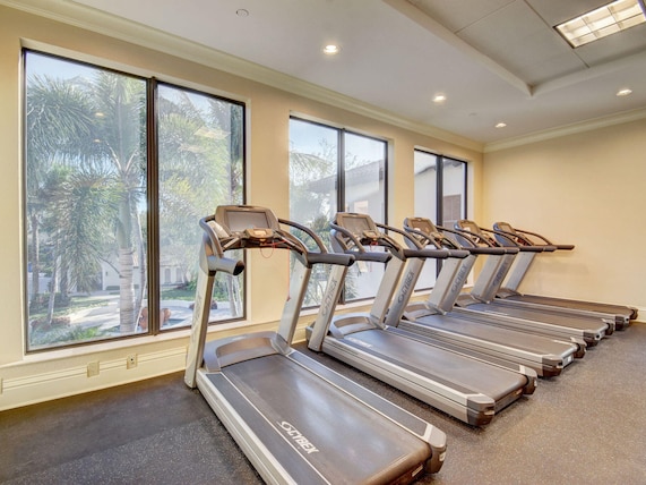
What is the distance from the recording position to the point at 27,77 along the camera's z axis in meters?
2.78

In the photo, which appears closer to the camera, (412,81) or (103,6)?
(103,6)

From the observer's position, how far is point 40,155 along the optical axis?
9.28ft

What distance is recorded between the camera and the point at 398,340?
3.52 m

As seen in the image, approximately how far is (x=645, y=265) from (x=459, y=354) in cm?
418

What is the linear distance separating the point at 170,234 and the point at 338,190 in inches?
95.0

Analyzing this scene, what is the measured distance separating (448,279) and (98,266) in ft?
13.5

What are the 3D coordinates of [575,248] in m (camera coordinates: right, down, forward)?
(4.48, 0.11, 5.72)

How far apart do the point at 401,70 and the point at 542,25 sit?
4.67 ft

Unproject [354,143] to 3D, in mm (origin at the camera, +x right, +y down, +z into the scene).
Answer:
(502, -1555, 5105)

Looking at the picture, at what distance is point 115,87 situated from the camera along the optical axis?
317 centimetres

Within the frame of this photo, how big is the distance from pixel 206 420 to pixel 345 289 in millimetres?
2895

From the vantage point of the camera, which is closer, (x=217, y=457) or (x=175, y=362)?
(x=217, y=457)

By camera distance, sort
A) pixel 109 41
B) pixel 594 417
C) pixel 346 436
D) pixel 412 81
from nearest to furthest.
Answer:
pixel 346 436 → pixel 594 417 → pixel 109 41 → pixel 412 81

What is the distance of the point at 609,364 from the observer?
10.9 ft

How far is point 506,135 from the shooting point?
6.34 m

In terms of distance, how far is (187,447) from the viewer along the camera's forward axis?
2.04 metres

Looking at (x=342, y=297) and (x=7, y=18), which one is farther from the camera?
(x=342, y=297)

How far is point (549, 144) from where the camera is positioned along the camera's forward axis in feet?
19.8

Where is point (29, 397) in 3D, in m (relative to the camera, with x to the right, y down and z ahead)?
(-2.32, 1.23, 2.60)

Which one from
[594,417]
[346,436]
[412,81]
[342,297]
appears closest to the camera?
[346,436]

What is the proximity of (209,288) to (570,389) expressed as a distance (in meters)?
3.17

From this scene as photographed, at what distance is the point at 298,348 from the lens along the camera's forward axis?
3.82m
